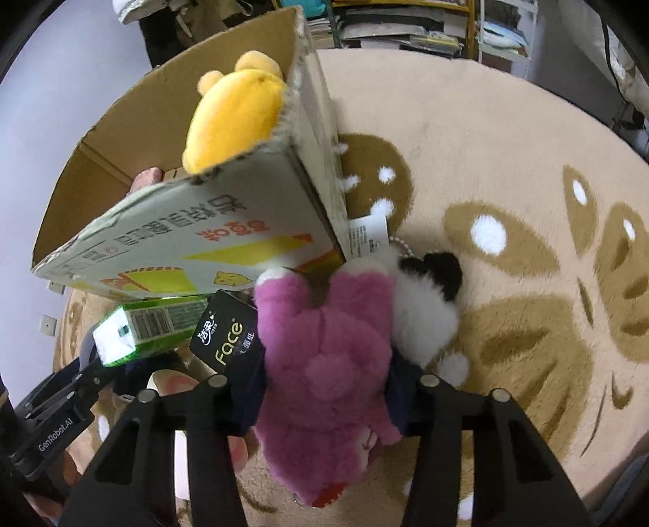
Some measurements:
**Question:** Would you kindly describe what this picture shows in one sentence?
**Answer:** A black gripper reaches toward a pink plush toy on a round table with a beige and brown floral covering, next to a green-and-white pack, a black-and-white fluffy toy and an open box with a yellow toy inside.

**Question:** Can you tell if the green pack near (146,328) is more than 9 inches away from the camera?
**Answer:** No.

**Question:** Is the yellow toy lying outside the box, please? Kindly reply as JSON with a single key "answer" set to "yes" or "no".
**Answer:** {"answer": "no"}

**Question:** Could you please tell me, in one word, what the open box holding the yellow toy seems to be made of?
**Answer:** Cardboard

